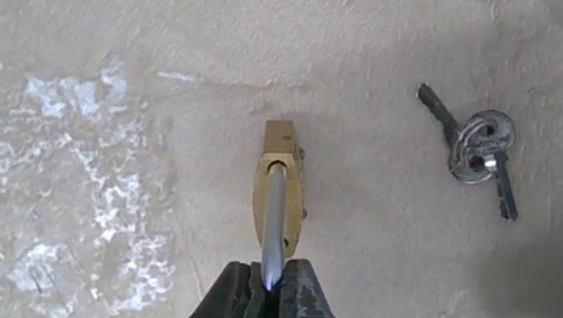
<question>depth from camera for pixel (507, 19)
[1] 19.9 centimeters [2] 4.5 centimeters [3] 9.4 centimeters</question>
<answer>[1] 19.9 centimeters</answer>
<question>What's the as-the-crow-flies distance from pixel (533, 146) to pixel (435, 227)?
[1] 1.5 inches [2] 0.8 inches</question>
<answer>[1] 1.5 inches</answer>
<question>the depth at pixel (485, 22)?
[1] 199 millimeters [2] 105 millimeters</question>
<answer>[1] 199 millimeters</answer>
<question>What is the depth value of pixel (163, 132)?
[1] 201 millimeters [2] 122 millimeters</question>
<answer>[1] 201 millimeters</answer>
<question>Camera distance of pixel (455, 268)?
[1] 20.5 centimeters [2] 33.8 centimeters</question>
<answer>[1] 20.5 centimeters</answer>
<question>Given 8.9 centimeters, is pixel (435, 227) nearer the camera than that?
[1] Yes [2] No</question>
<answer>[2] No</answer>
